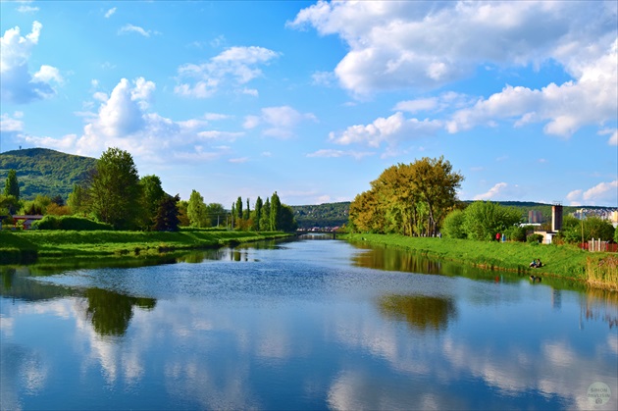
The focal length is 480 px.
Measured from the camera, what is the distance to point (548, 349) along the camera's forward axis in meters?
20.0

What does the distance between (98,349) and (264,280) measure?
2295 cm

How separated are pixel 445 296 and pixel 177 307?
1798 cm

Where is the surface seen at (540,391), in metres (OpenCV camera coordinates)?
(7.34, 5.89, 15.05)

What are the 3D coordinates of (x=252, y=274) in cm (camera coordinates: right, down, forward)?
(-539, 656, 4550)

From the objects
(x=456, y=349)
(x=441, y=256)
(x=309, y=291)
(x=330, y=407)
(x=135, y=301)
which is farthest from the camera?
(x=441, y=256)

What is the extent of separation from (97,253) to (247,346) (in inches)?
1839

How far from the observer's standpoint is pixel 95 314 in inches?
983

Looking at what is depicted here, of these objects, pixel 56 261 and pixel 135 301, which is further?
pixel 56 261

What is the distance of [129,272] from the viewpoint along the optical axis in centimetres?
4341

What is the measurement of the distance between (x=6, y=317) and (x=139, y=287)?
1055cm

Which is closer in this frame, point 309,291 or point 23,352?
point 23,352

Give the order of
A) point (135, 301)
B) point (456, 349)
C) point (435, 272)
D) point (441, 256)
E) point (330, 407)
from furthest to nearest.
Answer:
1. point (441, 256)
2. point (435, 272)
3. point (135, 301)
4. point (456, 349)
5. point (330, 407)

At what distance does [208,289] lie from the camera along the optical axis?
34656mm

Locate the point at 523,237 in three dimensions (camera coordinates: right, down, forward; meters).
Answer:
(29.65, 4.48, 65.88)

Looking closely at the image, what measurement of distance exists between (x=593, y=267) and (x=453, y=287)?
11.7m

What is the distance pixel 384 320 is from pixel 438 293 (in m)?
11.0

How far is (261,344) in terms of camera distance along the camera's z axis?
64.3ft

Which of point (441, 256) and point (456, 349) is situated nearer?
point (456, 349)

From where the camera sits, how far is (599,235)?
54500mm

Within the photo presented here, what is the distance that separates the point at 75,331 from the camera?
21.5 metres

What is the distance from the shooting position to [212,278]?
4178 cm

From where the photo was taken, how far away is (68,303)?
27.8 m
